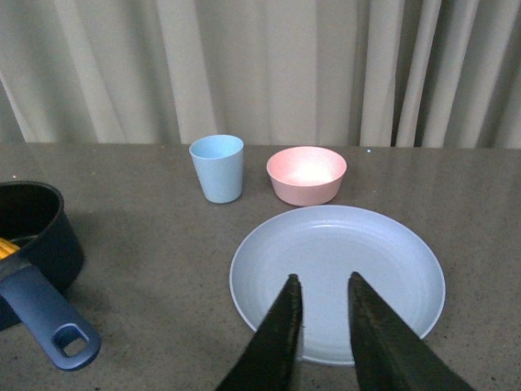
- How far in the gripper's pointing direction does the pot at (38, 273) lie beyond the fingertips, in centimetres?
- Approximately 16.4cm
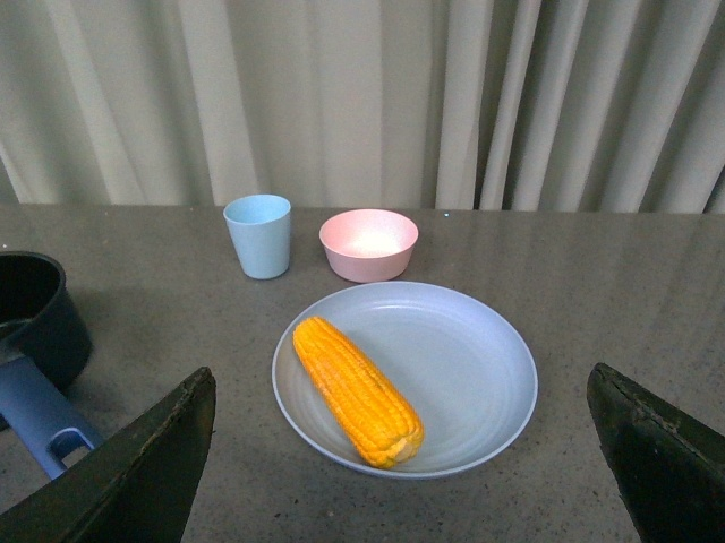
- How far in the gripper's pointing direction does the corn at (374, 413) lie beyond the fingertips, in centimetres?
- Approximately 15.3cm
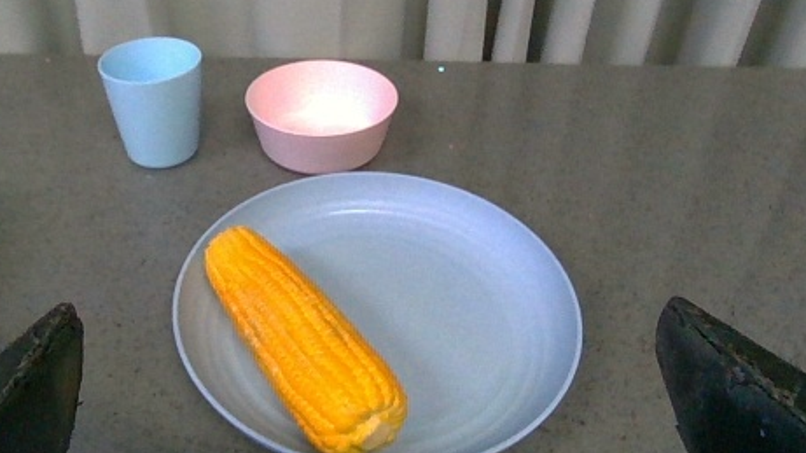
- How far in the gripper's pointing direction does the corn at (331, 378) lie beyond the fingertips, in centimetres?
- Approximately 15.2cm
